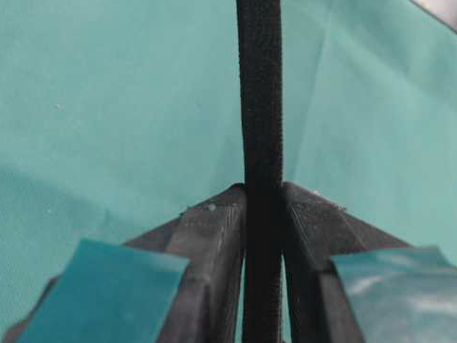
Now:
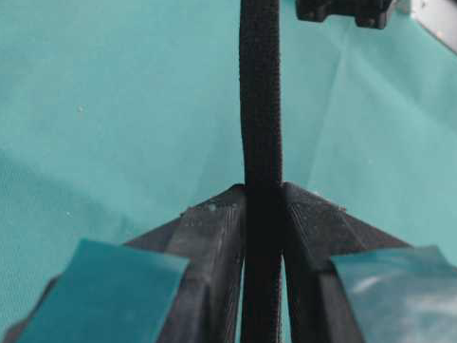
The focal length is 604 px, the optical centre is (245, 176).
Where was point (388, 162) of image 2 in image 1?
[379, 139]
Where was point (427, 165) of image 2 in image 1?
[419, 139]
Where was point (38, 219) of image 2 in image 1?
[19, 218]
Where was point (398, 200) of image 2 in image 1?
[391, 177]
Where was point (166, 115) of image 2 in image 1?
[146, 105]
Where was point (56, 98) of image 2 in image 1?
[32, 95]
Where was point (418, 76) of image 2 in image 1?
[407, 50]
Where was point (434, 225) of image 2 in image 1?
[429, 199]
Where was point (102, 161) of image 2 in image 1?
[83, 155]
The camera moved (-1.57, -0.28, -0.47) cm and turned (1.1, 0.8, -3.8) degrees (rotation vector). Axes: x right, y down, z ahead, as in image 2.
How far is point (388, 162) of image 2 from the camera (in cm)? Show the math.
In image 1: (379, 139)
Lens distortion: small
Without the rotation = (379, 139) rotated by (-1.1, -0.8, 3.8) degrees = (372, 159)
Disparity in x = 372 − 388 = -16 px
Pixels from centre = 372 − 245 = 127 px
Depth = (focal length × move right − pixels from centre × move ahead) ÷ disparity = (604 × (-1.57) − 127 × (-0.47)) ÷ (-16) = (-948.28 − (-59.69)) ÷ (-16) = -888.59 ÷ (-16) = 55.5 cm
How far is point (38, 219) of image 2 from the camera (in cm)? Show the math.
In image 1: (19, 218)
Lens distortion: small
Without the rotation = (19, 218) rotated by (-1.1, -0.8, 3.8) degrees = (6, 214)
Disparity in x = 6 − 38 = -32 px
Pixels from centre = 6 − 245 = -239 px
Depth = (focal length × move right − pixels from centre × move ahead) ÷ disparity = (604 × (-1.57) − (-239) × (-0.47)) ÷ (-32) = (-948.28 − 112.33) ÷ (-32) = -1060.61 ÷ (-32) = 33.1 cm
